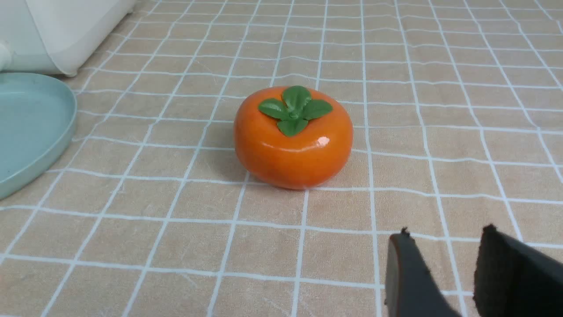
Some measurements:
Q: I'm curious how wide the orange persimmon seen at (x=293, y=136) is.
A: approx. 3.3 inches
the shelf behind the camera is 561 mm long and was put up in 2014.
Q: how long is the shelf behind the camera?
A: the shelf is 561 mm long.
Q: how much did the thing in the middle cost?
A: i can't tell its price from a photo.
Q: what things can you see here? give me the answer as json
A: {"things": ["orange persimmon with green leaves on top", "pale teal rounded object", "white object in the corner", "beige tiled surface", "black gripper fingers"]}
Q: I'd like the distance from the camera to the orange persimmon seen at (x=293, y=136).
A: approx. 10.6 inches
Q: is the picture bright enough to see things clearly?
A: yes, it's well lit
